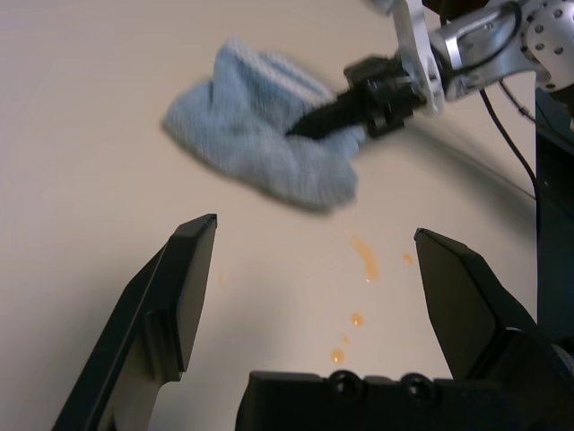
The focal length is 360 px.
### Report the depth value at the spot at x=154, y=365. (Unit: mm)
81 millimeters

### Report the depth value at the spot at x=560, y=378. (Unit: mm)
68 millimeters

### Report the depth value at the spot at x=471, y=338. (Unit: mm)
88 millimeters

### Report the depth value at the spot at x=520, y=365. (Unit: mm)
76 millimeters

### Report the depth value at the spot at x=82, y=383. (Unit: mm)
60 millimeters

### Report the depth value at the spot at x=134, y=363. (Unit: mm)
69 millimeters

